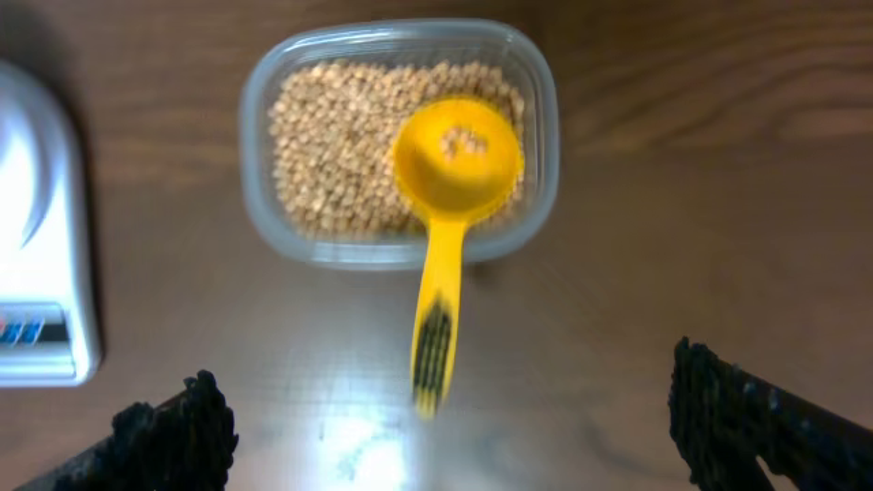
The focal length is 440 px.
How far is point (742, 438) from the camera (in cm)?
7.3
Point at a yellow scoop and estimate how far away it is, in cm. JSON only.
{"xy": [459, 161], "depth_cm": 24.4}
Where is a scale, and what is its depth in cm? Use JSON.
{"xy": [49, 343], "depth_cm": 30.0}
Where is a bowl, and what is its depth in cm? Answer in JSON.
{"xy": [419, 42], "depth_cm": 22.4}
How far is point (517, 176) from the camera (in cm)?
22.0
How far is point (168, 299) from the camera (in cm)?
31.2
